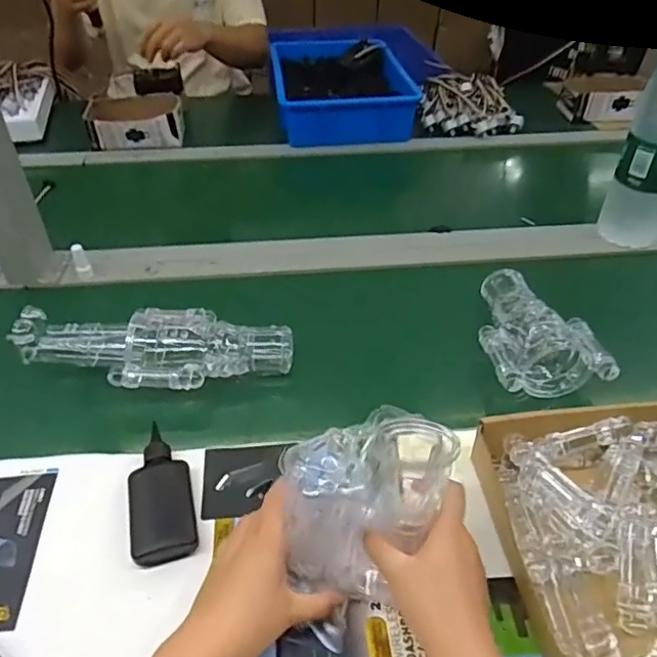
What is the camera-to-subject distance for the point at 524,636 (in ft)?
1.477

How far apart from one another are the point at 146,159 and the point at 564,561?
0.998 metres

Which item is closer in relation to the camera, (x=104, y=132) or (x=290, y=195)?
(x=104, y=132)

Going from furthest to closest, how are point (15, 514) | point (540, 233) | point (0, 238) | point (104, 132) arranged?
point (104, 132), point (540, 233), point (0, 238), point (15, 514)

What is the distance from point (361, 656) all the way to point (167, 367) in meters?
0.342

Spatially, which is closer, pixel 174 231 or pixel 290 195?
pixel 174 231

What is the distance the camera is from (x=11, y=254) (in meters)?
0.784

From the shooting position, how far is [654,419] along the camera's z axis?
560mm

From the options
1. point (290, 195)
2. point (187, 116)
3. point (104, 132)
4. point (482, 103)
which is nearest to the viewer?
point (104, 132)

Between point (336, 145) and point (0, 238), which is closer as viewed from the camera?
point (0, 238)

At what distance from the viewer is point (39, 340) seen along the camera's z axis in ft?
2.065

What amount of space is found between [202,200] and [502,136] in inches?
25.60

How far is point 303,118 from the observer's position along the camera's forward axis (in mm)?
1104

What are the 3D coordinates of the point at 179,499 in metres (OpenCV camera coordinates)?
(-0.134, 0.154, 0.518)

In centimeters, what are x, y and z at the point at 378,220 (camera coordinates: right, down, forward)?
(16.2, -35.2, 187.5)

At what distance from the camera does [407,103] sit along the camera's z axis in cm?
110.5

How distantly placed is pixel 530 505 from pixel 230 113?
125.2cm

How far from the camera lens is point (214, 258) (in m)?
0.829

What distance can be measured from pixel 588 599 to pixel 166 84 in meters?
1.204

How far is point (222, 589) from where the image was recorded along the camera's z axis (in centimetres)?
41.5

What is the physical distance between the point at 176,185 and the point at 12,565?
84.5 cm

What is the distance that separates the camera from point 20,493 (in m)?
0.536

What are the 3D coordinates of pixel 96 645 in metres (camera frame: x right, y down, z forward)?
(-0.177, 0.242, 0.439)
